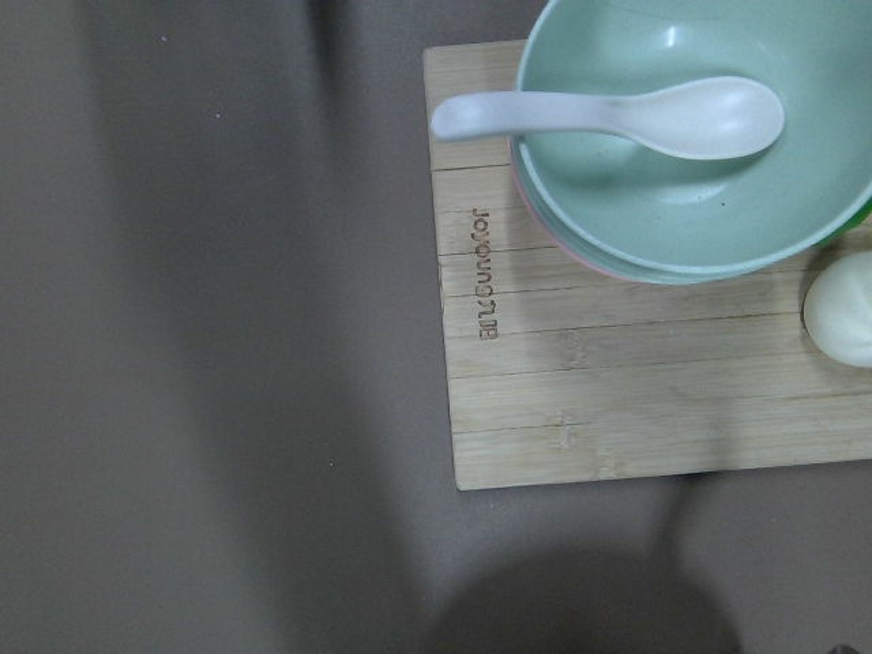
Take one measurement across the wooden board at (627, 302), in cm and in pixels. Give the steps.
Actual size ≈ 19.7 cm
Edges: (443, 316), (806, 290)
Size in the image = √((806 - 443)² + (316 - 290)²) = 364 px
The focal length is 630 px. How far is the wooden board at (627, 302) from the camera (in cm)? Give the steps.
Depth = focal length × actual size / size in the image = 630 × 19.7 / 364 = 34.1 cm
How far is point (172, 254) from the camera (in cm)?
35.4
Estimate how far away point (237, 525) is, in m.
0.369
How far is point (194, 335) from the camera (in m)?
0.358
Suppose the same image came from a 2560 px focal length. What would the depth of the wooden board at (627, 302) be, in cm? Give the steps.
Depth = focal length × actual size / size in the image = 2560 × 19.7 / 364 = 138.5 cm
